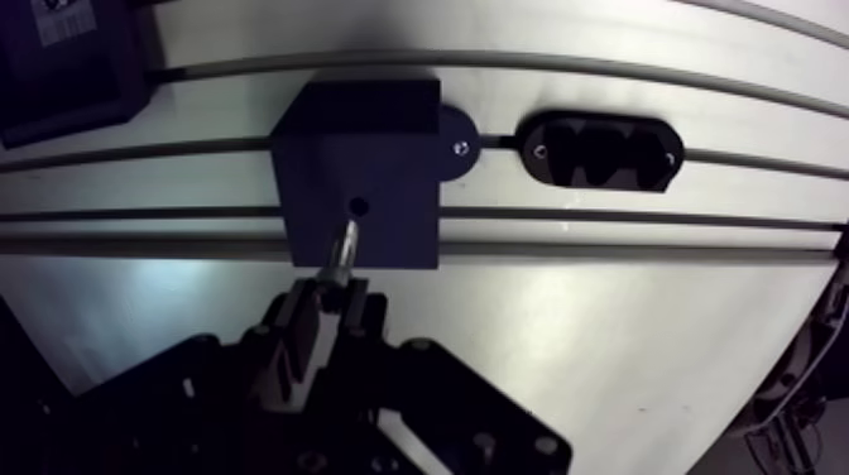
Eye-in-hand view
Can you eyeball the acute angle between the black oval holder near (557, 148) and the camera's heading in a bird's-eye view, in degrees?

76 deg

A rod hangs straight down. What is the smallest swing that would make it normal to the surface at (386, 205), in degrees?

2 deg

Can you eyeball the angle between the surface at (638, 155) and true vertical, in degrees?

21 deg

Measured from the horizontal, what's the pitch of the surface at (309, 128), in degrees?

84 deg

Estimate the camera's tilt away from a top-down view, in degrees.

35 deg

